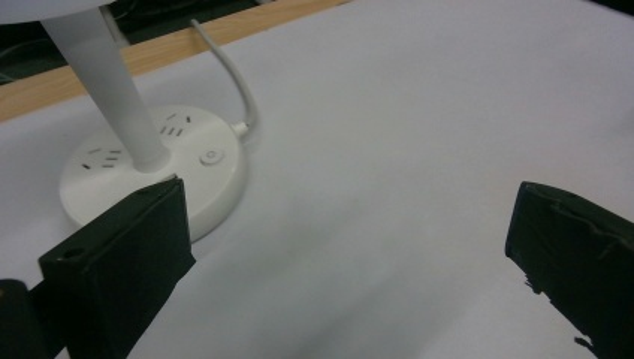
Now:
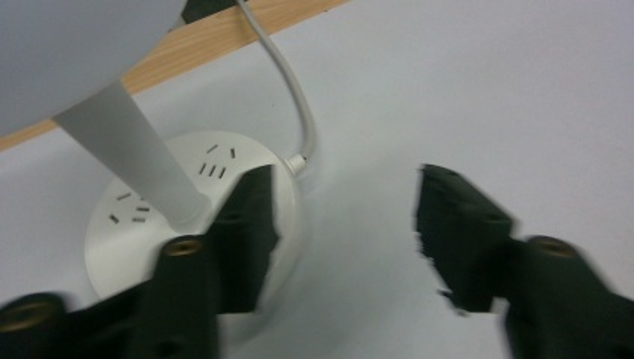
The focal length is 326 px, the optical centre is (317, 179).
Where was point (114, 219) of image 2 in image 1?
[86, 166]
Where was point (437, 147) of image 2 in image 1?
[352, 120]
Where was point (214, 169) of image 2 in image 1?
[173, 130]
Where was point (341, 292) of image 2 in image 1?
[277, 219]
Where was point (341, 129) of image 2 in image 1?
[278, 110]
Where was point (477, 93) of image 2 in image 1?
[383, 85]
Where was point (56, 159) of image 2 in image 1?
[24, 138]
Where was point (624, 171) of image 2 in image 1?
[484, 132]
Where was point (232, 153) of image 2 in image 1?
[188, 119]
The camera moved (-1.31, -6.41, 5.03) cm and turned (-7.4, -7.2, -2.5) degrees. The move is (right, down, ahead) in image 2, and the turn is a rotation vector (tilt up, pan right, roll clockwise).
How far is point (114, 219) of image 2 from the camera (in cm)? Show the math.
In image 1: (86, 166)
Lens distortion: small
Without the rotation = (86, 166) rotated by (7.4, 7.2, 2.5) degrees = (142, 117)
Parallax in y = 117 - 219 = -102 px
Pixels from centre = 117 - 179 = -62 px
Depth = (focal length * move down - pixels from centre * move ahead) / parallax = (326 * (-6.41) - (-62) * 5.03) / (-102) = (-2089.66 - (-311.86)) / (-102) = -1777.8 / (-102) = 17.4 cm
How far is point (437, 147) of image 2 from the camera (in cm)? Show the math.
In image 1: (352, 120)
Lens distortion: small
Without the rotation = (352, 120) rotated by (7.4, 7.2, 2.5) degrees = (400, 76)
Parallax in y = 76 - 147 = -71 px
Pixels from centre = 76 - 179 = -103 px
Depth = (focal length * move down - pixels from centre * move ahead) / parallax = (326 * (-6.41) - (-103) * 5.03) / (-71) = (-2089.66 - (-518.09)) / (-71) = -1571.57 / (-71) = 22.1 cm
